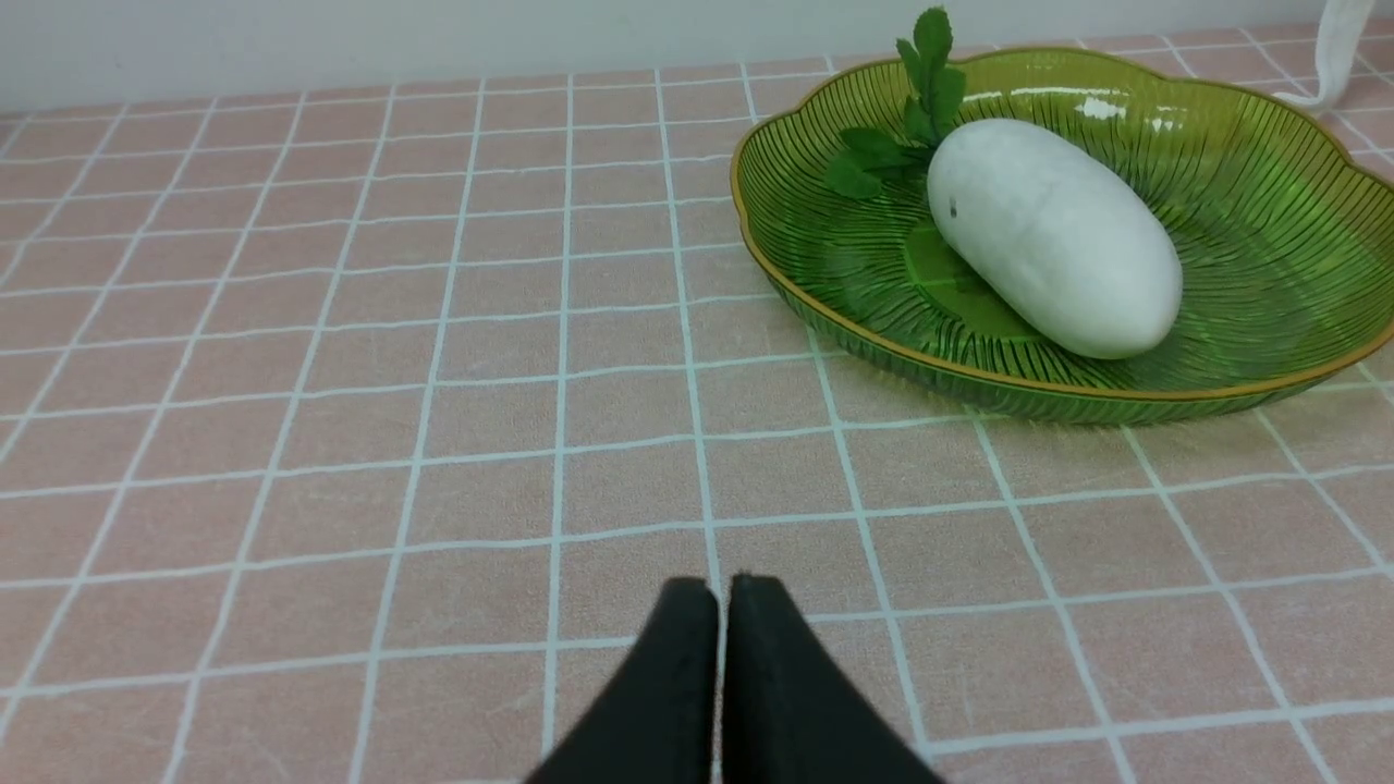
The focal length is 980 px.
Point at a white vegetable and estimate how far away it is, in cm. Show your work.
Location: (1050, 235)
Edges: (999, 294), (1117, 175)
Span in pixels = √((1117 − 999)² + (294 − 175)²) = 168 px
True span ≈ 5.9 cm
Distance from the camera = focal length × true span / span in pixels = 980 × 5.9 / 168 = 34.4 cm
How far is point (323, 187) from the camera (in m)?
0.48
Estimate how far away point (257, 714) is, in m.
0.27
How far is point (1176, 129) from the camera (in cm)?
43.9
